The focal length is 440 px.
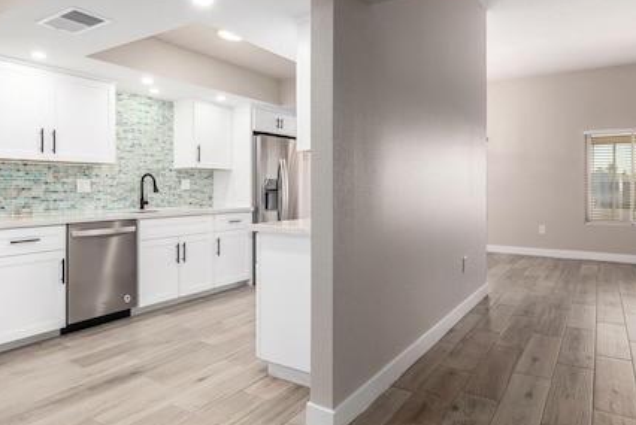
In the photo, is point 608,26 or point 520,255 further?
point 520,255

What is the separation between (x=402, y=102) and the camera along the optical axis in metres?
2.74

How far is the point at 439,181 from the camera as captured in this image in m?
3.39

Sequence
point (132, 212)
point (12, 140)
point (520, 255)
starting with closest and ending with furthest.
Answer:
point (12, 140) → point (132, 212) → point (520, 255)

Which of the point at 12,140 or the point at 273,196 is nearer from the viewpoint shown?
the point at 12,140

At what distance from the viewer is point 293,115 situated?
5.77 metres

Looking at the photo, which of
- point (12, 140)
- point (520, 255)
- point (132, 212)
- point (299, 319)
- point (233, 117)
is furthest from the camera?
point (520, 255)

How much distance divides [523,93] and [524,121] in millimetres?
450

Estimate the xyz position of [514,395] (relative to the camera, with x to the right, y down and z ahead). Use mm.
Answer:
(1063, 991, 2536)

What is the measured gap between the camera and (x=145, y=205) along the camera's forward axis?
14.9ft

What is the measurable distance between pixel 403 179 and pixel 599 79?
212 inches

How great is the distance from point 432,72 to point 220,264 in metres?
2.82

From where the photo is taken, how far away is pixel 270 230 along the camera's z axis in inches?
102

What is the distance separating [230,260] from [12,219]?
211 centimetres

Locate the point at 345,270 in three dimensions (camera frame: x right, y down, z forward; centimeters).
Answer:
(13, 28, 222)

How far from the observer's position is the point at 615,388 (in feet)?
8.67

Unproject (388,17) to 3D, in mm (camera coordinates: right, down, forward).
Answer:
(417, -1164, 2554)

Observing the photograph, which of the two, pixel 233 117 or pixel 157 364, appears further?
pixel 233 117

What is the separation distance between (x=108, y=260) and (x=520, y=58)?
561 cm

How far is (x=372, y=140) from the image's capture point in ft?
7.92

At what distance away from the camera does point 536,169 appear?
22.8 ft

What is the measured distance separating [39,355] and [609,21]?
591 centimetres

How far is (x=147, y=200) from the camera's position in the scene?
15.1ft
